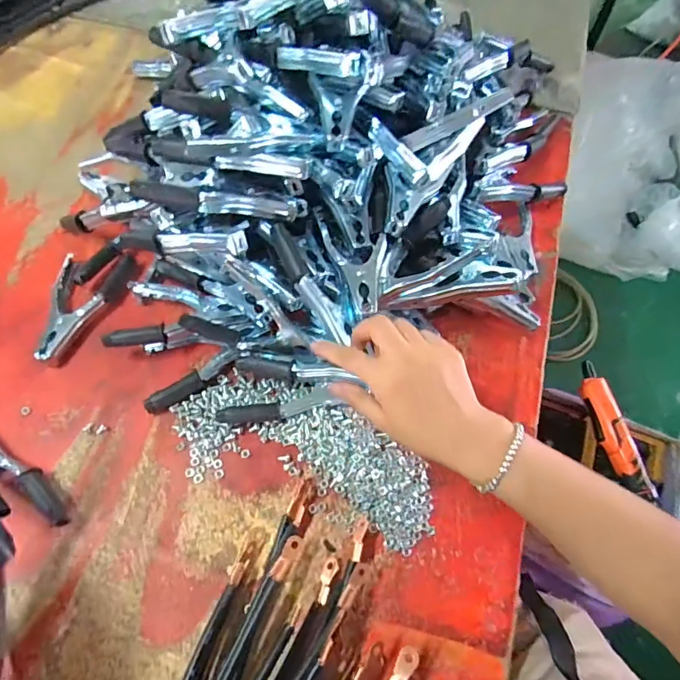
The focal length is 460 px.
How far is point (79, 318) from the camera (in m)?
0.493
